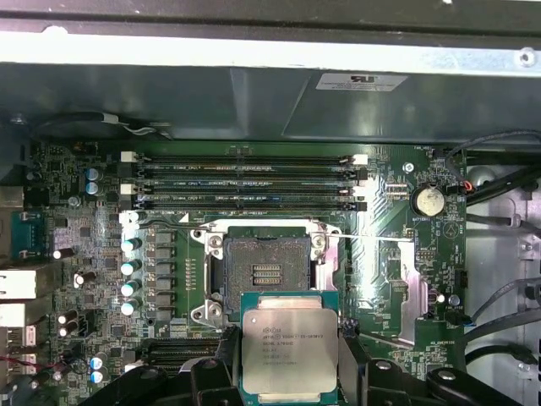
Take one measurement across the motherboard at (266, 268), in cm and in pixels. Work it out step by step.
Actual span: about 28.5 cm
Opposite edges: (51, 274), (464, 264)
Apparent span = sqrt((464 - 51)^2 + (274 - 264)^2) = 413 px
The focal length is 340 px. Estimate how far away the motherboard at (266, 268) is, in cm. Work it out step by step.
Depth = focal length * actual span / apparent span = 340 * 28.5 / 413 = 23.5 cm
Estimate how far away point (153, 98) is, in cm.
14.5
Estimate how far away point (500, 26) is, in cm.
8.2
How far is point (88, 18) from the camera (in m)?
0.077
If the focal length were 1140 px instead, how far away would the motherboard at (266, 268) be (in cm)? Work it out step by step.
Depth = focal length * actual span / apparent span = 1140 * 28.5 / 413 = 78.7 cm
